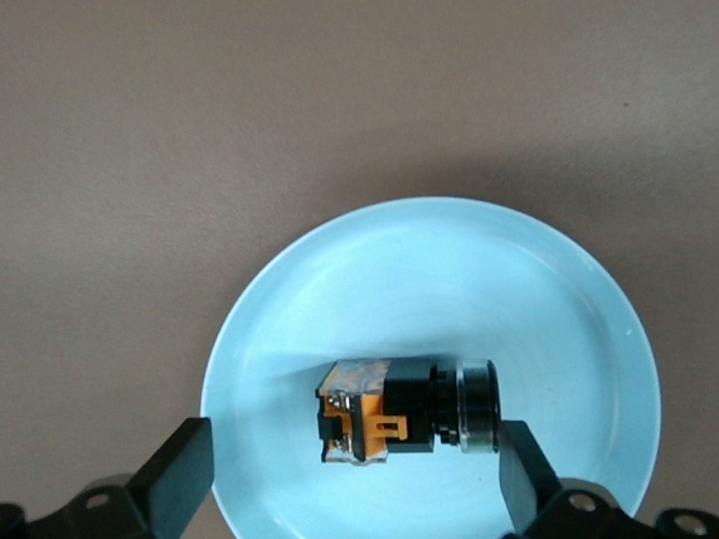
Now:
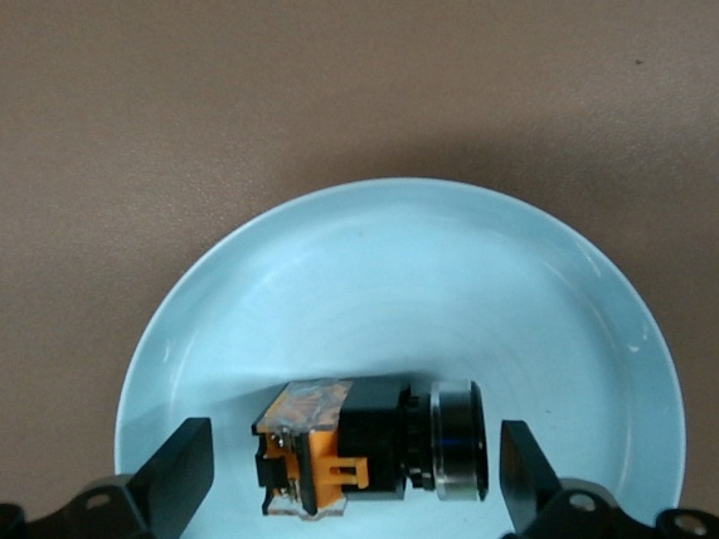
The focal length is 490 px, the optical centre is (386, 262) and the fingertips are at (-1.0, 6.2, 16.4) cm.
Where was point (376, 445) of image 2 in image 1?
[413, 406]
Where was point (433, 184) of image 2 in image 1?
[458, 202]
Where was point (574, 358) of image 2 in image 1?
[572, 347]
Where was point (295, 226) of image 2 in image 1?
[344, 234]
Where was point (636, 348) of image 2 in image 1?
[622, 340]
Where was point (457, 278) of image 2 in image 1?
[476, 278]
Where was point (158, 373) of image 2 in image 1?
[233, 353]
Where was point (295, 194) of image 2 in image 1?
[344, 209]
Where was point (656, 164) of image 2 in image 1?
[640, 187]
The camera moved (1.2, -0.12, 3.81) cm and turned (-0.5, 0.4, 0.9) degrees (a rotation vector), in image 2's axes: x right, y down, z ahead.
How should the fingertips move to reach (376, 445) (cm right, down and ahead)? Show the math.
In image 1: (413, 406)
Lens distortion: small
Without the rotation = (413, 406) rotated by (0.5, -0.4, -0.9) degrees = (412, 401)
Parallax in y = 401 − 445 = -44 px
Pixels from centre = 401 − 262 = 139 px
Depth = (focal length × move down − pixels from centre × move ahead) ÷ parallax = (490 × (-0.12) − 139 × 3.81) ÷ (-44) = (-58.8 − 529.59) ÷ (-44) = -588.39 ÷ (-44) = 13.4 cm
Right of the camera = (x − centre x) × depth ÷ focal length = (376 − 386) × 13.4 ÷ 490 = -0.3 cm
Down from the camera = (y − centre y) × depth ÷ focal length = (445 − 262) × 13.4 ÷ 490 = 5.0 cm
From the fingertips = (right, down, depth) − fingertips = (-0.3, 5.0, 13.4) − (-1.0, 6.2, 16.4) = (0.7, -1.2, -3.0) cm
If I closed now, would that point be between the fingertips? maybe
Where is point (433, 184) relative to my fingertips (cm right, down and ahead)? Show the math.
In image 1: (458, 202)
Lens distortion: small
Without the rotation = (458, 202) rotated by (0.5, -0.4, -0.9) degrees = (454, 197)
Parallax in x = 454 − 433 = 21 px
Pixels from centre = 454 − 386 = 68 px
Depth = (focal length × move right − pixels from centre × move ahead) ÷ parallax = (490 × 1.2 − 68 × 3.81) ÷ 21 = (588 − 259.08) ÷ 21 = 328.92 ÷ 21 = 15.7 cm
Right of the camera = (x − centre x) × depth ÷ focal length = (433 − 386) × 15.7 ÷ 490 = 1.5 cm
Down from the camera = (y − centre y) × depth ÷ focal length = (184 − 262) × 15.7 ÷ 490 = -2.5 cm
From the fingertips = (right, down, depth) − fingertips = (1.5, -2.5, 15.7) − (-1.0, 6.2, 16.4) = (2.5, -8.7, -0.7) cm
If I closed now, would that point be between the fingertips? no
